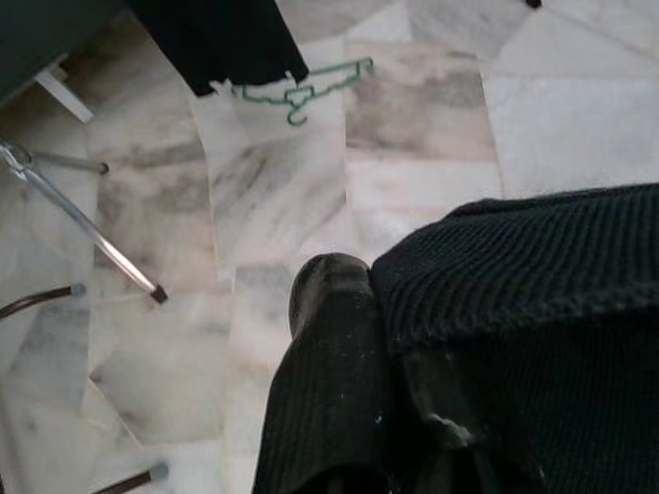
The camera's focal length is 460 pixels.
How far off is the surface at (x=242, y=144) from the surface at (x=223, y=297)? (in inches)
14.1
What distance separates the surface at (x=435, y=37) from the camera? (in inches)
39.8
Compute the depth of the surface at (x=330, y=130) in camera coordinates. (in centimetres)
97.5
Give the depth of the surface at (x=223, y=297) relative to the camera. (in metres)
0.876
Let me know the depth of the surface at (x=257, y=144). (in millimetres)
1010
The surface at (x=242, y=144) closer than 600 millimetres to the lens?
no
